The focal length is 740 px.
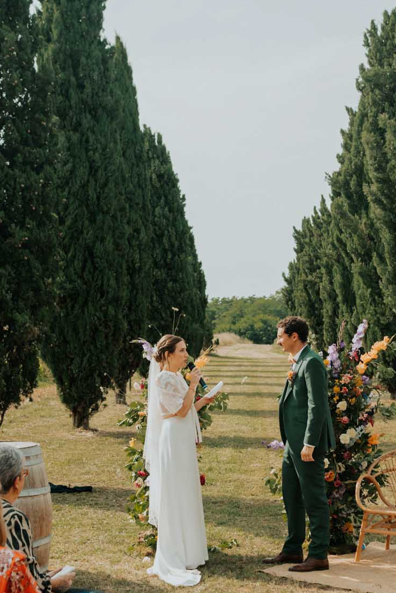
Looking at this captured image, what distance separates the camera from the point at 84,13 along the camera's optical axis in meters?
16.3

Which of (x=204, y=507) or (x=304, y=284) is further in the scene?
(x=304, y=284)

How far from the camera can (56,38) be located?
52.0 feet

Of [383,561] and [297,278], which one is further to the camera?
[297,278]

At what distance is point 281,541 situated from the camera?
24.3 ft

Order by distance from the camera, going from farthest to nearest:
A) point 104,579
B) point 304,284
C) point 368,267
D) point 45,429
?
point 304,284, point 368,267, point 45,429, point 104,579

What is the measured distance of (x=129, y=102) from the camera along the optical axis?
19768 millimetres

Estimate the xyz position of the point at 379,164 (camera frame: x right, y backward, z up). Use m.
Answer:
(3.91, -16.13, 2.83)

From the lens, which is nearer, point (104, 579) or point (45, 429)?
point (104, 579)

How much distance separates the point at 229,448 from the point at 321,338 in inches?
603

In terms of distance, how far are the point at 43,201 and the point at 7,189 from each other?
0.52m

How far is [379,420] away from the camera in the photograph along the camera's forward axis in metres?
17.9

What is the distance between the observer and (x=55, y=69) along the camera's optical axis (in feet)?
51.6

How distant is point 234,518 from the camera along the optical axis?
28.0 ft

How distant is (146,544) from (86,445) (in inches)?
278

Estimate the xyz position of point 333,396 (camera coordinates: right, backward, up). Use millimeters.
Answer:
(1366, -7356, -1011)

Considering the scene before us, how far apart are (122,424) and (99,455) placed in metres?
5.47

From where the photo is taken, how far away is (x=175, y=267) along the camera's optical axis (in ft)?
73.0

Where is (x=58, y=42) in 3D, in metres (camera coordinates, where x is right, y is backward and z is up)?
(-2.79, -15.83, 5.12)

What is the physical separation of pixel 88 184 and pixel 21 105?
434 cm

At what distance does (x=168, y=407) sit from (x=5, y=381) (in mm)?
5142

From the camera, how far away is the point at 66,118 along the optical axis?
1566cm

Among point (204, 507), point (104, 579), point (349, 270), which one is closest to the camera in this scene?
point (104, 579)
